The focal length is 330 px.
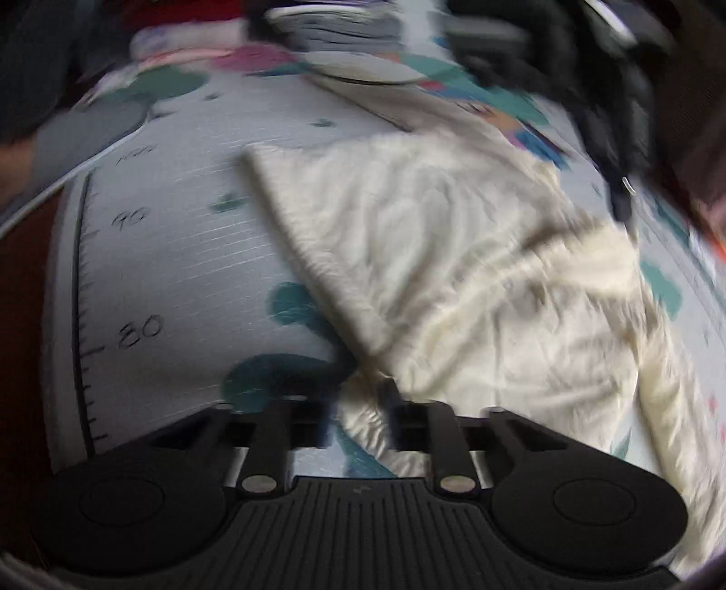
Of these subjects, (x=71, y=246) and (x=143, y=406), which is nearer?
(x=143, y=406)

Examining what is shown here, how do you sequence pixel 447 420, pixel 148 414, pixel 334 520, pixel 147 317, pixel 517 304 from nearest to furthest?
pixel 334 520, pixel 447 420, pixel 148 414, pixel 147 317, pixel 517 304

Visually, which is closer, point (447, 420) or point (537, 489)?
point (537, 489)

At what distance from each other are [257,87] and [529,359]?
437mm

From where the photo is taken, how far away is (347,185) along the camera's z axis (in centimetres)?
26.1

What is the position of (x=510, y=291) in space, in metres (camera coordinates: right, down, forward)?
(0.105, -0.012, 0.215)

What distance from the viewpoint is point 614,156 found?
19.7cm

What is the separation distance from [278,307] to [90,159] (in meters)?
0.273

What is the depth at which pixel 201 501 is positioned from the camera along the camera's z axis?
0.160ft

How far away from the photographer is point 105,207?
21.1 centimetres

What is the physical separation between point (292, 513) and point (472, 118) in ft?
1.682

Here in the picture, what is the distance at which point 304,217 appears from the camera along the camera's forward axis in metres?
0.230

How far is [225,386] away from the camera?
0.524ft

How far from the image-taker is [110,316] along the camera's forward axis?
0.164m

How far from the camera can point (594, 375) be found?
0.195 m

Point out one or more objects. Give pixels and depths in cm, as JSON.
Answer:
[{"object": "play mat", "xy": [182, 272], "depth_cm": 19.1}, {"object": "printed ruler scale", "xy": [86, 318], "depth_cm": 15.9}]

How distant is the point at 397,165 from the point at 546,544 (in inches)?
11.84

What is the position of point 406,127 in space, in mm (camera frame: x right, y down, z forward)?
(56, -209, 346)
